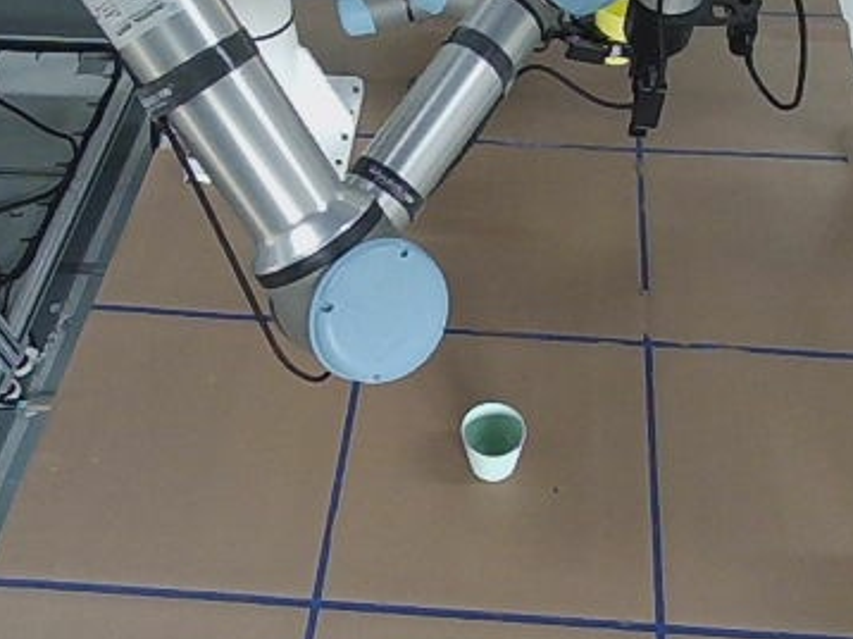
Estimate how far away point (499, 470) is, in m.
1.102
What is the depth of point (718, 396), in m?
1.190
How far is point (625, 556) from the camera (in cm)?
105.9
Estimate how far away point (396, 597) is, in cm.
102.8
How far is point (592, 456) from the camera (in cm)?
113.6
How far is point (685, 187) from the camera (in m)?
1.418
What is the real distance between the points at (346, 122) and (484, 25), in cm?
65.3
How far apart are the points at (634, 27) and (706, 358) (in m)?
0.481
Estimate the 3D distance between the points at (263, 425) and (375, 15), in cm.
64.8
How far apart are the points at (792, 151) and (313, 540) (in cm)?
100.1
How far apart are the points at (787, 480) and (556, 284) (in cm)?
42.4
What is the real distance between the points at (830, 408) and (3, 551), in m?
1.063
